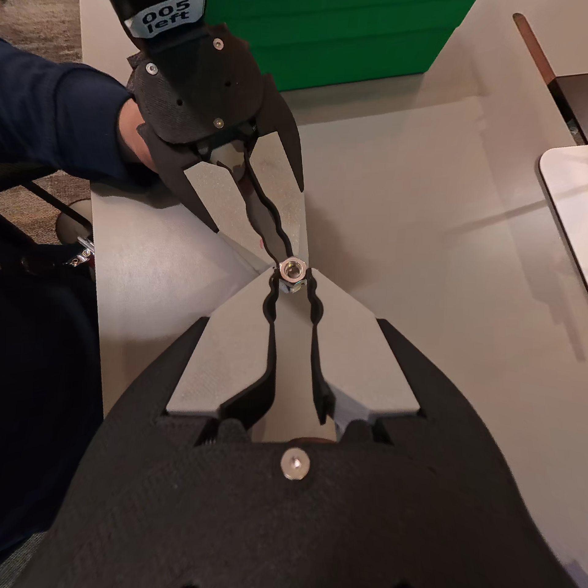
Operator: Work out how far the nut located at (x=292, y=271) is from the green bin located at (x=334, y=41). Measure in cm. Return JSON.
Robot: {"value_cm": 26.8}
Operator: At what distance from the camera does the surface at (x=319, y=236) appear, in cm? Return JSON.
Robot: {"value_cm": 26.4}
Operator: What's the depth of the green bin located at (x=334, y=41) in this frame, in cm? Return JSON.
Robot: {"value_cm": 25.4}
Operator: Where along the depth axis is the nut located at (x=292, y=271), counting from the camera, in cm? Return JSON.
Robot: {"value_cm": 15.7}
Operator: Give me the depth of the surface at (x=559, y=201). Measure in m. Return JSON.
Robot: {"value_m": 0.290}
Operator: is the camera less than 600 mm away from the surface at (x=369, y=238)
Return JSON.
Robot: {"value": true}
